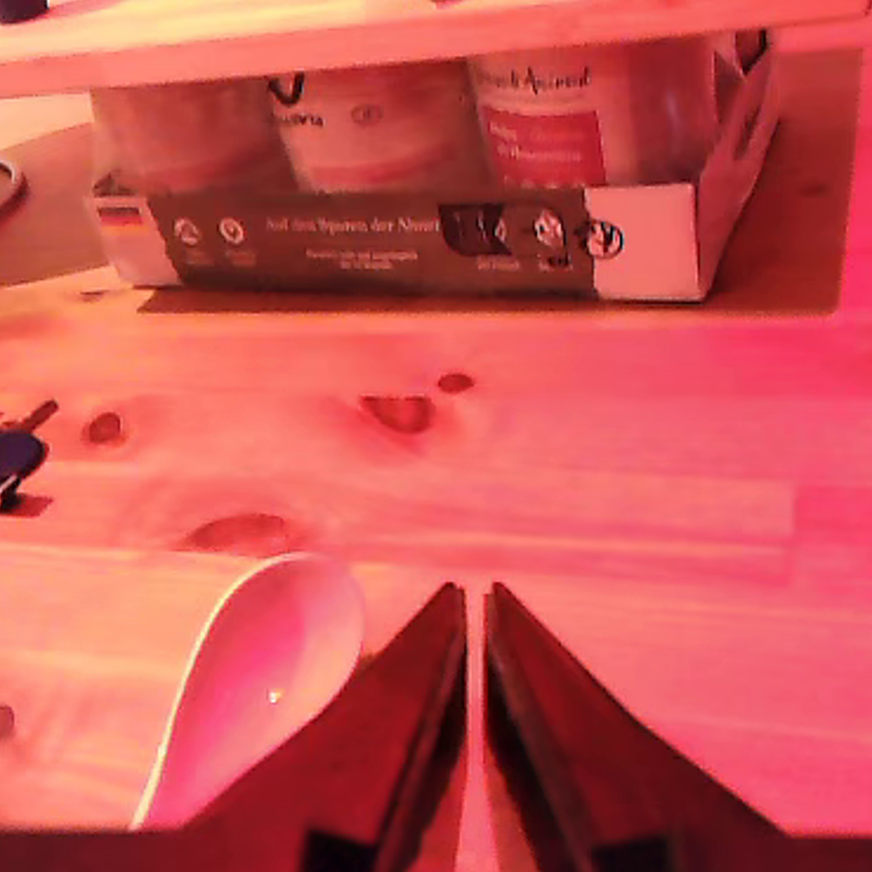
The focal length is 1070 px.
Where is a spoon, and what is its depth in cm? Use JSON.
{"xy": [281, 639], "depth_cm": 31.4}
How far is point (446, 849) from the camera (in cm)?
10.7
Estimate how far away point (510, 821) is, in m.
0.11
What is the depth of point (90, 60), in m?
0.45
